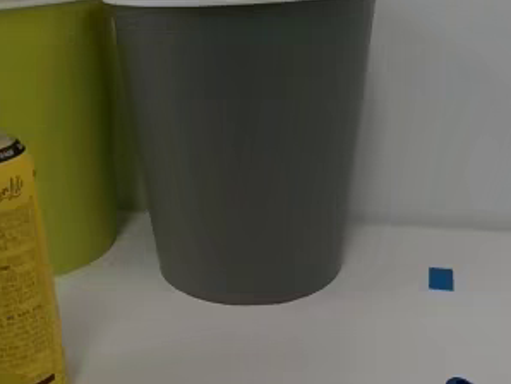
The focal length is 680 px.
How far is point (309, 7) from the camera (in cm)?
41.6
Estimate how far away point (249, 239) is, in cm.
49.2
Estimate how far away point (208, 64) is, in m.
0.433
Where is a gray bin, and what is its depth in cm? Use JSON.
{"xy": [246, 127], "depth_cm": 45.2}
